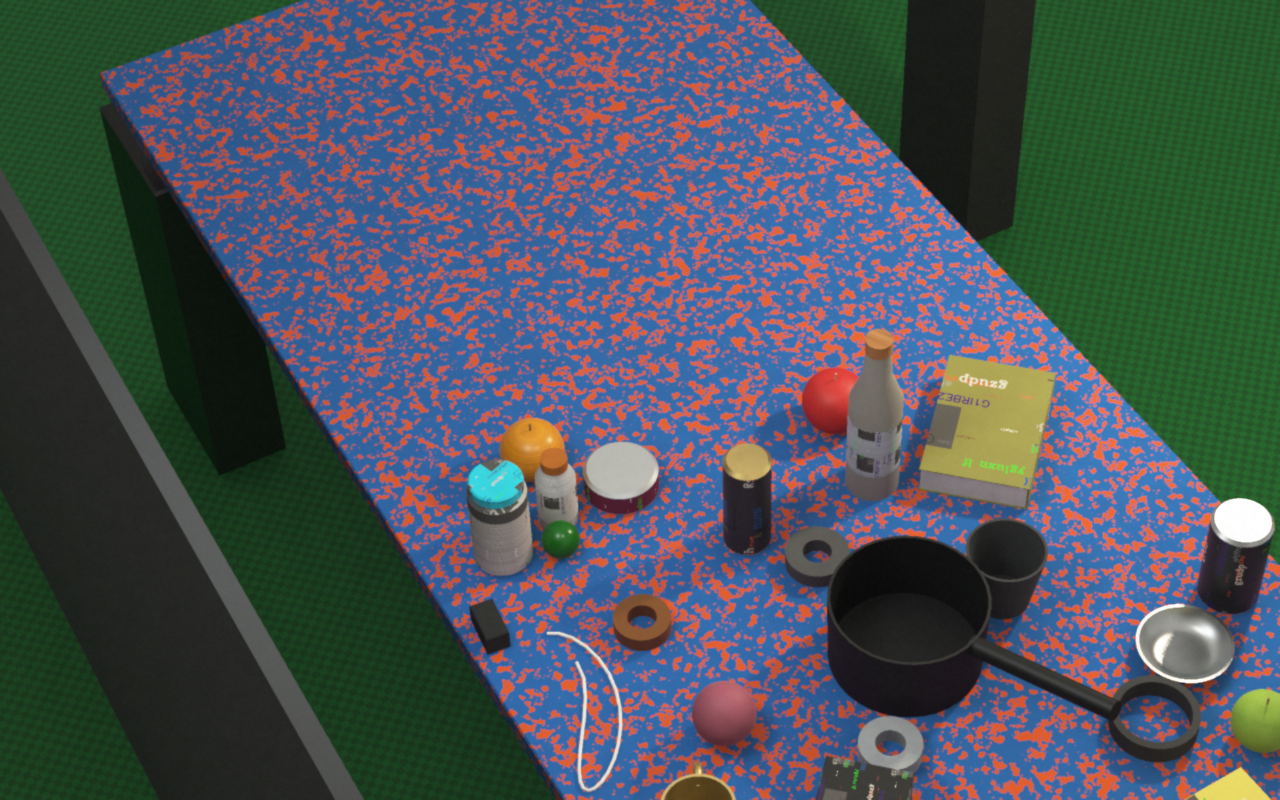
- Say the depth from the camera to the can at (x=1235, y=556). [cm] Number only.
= 271
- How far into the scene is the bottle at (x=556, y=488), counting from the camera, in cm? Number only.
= 284
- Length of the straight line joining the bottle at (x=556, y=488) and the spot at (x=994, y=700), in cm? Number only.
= 52
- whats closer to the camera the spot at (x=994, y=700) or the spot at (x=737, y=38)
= spot at (x=994, y=700)
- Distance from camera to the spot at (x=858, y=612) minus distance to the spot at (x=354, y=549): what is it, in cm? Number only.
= -98
